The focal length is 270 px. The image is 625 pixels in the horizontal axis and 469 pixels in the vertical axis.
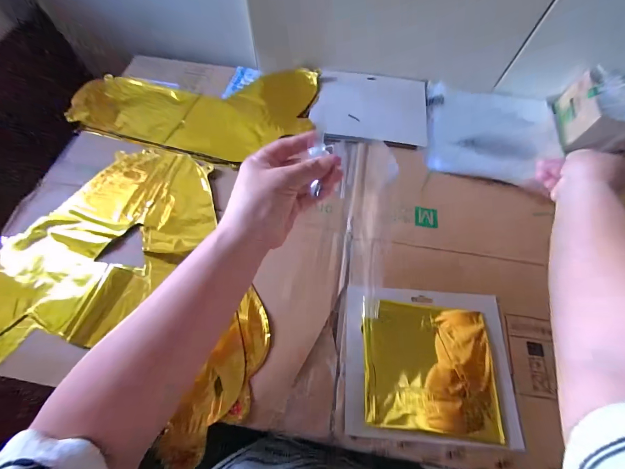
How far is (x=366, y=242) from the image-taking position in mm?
384

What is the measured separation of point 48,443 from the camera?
172mm

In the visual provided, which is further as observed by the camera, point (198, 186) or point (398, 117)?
point (398, 117)

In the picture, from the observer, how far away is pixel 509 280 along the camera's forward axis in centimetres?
35.9

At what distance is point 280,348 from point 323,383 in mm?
64

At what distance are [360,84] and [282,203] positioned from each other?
1.280ft

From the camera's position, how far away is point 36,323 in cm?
32.6

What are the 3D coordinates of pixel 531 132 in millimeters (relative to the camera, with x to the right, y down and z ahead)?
(383, -177, 478)

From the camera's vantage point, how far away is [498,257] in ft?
1.209

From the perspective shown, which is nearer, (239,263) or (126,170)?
(239,263)

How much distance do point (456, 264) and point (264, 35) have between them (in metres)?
0.634

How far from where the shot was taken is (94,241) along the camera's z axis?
0.375 meters

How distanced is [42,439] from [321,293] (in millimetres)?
264

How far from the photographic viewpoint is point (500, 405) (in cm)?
30.6

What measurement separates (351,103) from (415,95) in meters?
0.119

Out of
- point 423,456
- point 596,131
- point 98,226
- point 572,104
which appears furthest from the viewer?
point 572,104

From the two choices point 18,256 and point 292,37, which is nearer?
point 18,256

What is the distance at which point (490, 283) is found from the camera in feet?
1.189

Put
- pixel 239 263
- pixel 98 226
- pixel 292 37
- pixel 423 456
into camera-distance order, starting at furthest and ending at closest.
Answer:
1. pixel 292 37
2. pixel 98 226
3. pixel 423 456
4. pixel 239 263

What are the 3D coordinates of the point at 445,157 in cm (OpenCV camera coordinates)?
(21.9, -12.7, 45.0)

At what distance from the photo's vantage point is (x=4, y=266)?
0.372 meters

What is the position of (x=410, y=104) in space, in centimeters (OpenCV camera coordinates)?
(18.2, -24.0, 50.7)

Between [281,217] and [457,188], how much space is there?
1.010ft
